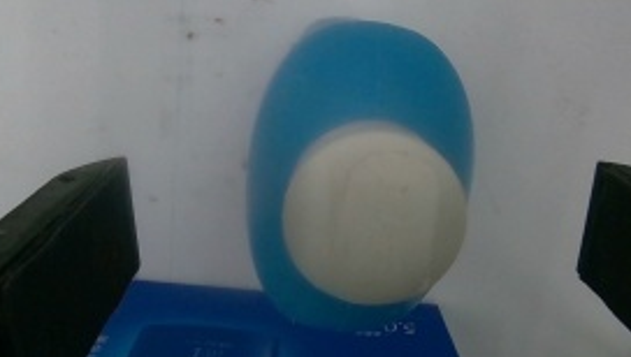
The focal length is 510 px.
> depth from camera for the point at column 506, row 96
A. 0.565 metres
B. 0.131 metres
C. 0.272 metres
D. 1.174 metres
C.
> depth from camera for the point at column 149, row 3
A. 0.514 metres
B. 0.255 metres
B.
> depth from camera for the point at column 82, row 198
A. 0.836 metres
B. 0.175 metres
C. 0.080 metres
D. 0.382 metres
C.
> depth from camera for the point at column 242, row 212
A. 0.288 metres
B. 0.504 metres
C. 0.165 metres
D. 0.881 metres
A.
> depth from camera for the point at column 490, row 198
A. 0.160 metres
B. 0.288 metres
B.
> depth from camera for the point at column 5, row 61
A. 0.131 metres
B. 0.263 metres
B.
